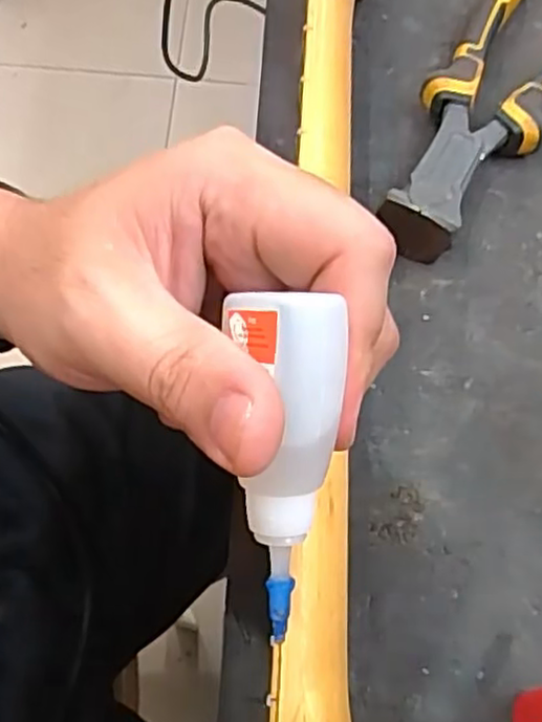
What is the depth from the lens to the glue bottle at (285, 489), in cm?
18.3
